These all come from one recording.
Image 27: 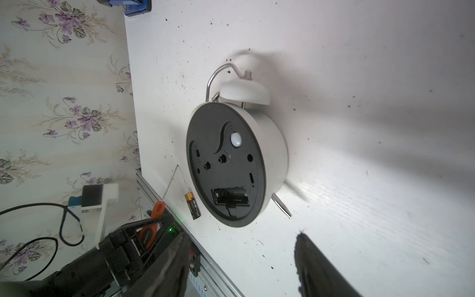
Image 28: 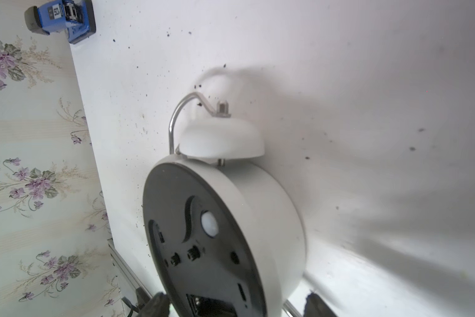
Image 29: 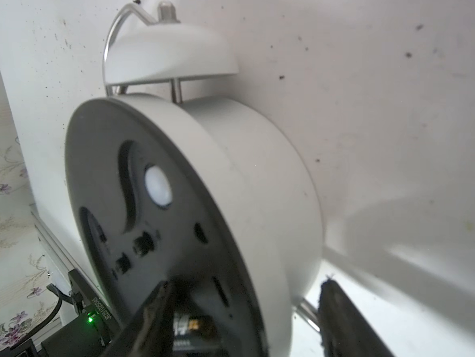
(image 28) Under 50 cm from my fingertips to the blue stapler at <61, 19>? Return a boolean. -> true
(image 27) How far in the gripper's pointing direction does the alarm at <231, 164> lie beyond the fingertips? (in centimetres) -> 7.0 cm
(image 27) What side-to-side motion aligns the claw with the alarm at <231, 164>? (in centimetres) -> left 0.8 cm
